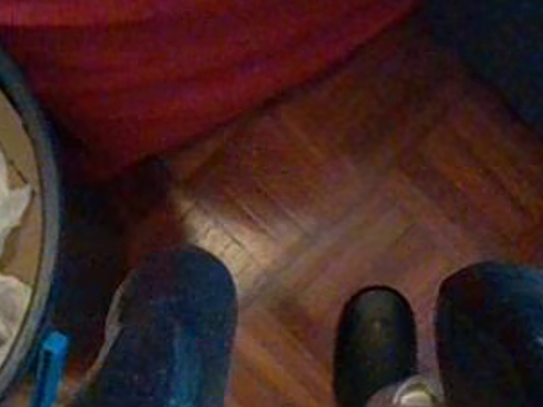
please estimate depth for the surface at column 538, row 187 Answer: around 64.2 centimeters
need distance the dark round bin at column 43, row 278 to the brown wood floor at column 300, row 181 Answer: around 32.3 centimeters
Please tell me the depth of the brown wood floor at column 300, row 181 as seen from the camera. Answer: around 65.4 centimeters
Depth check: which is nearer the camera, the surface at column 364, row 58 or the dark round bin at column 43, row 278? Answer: the dark round bin at column 43, row 278
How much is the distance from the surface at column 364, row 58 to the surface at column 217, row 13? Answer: around 20.8 centimeters
